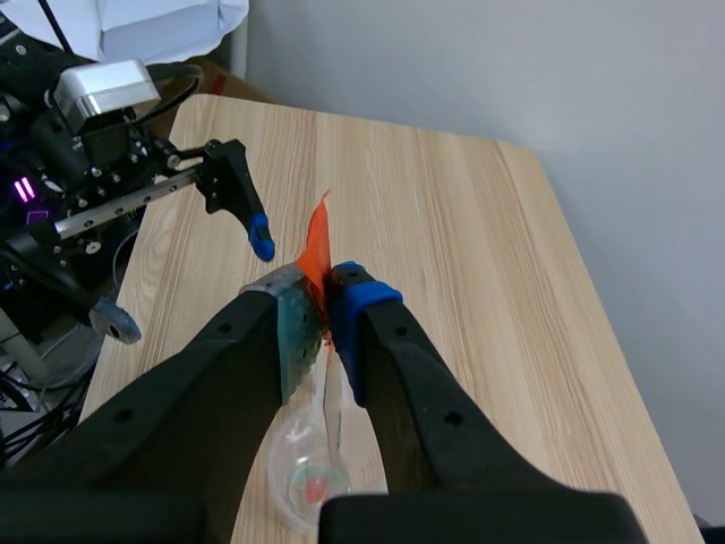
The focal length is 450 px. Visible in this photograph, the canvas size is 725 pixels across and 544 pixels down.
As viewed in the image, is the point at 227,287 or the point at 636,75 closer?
the point at 227,287

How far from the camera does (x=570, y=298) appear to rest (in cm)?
59.9

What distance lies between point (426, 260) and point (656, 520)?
371mm

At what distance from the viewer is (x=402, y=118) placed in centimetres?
89.2

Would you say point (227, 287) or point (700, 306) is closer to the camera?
point (227, 287)

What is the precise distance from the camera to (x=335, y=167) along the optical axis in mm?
651

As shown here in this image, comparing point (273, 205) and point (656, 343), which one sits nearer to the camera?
point (273, 205)

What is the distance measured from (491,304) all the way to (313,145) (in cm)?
34.8

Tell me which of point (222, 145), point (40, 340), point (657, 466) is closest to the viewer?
point (222, 145)

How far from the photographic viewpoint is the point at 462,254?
23.77 inches

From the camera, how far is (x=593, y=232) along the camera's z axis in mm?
821

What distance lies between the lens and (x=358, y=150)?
2.250 feet

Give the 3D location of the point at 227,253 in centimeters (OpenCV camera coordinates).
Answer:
(-16.7, -1.9, 52.0)

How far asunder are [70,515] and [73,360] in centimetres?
128.9

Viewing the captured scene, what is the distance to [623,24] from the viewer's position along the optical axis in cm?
61.8

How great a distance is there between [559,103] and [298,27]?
53.4cm

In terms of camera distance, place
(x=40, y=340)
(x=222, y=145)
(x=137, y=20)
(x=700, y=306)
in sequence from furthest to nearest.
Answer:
(x=40, y=340)
(x=700, y=306)
(x=137, y=20)
(x=222, y=145)

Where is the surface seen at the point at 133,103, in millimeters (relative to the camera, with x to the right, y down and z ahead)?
(-129, -91, 240)

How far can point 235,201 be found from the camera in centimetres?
32.2

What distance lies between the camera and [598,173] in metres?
0.754

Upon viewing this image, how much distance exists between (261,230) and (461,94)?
2.034ft

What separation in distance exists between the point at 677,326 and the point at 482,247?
19.82 inches

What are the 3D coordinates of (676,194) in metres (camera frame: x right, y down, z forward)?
(0.497, -0.122, 0.709)
